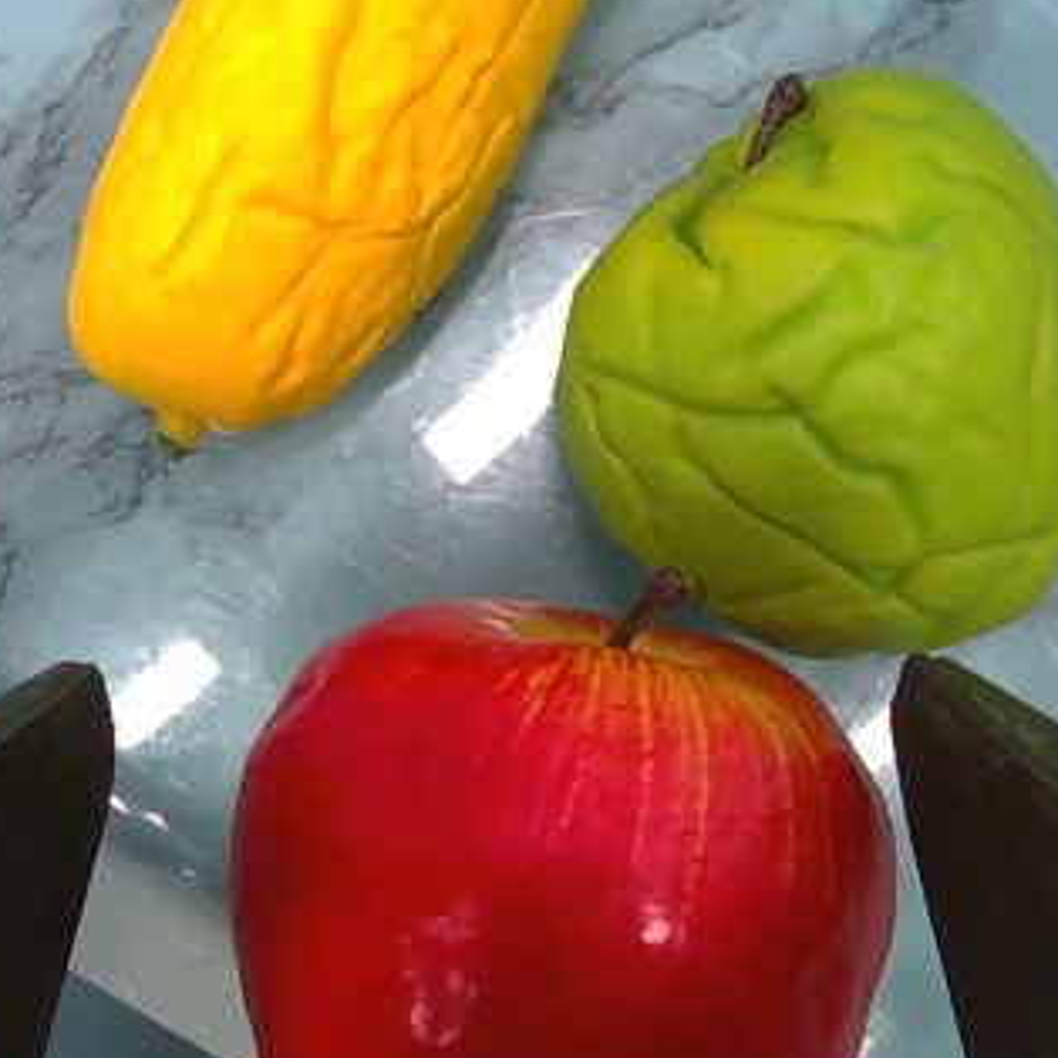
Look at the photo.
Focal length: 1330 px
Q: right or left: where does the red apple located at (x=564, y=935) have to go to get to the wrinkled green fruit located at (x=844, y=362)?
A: right
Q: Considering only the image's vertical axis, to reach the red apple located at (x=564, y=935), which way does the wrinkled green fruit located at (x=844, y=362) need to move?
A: down
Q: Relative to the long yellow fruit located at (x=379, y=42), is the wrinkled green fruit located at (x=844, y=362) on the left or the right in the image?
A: right
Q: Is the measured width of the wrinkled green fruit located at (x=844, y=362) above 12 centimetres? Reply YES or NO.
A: NO
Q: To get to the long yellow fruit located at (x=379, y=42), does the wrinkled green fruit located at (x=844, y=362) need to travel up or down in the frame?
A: up
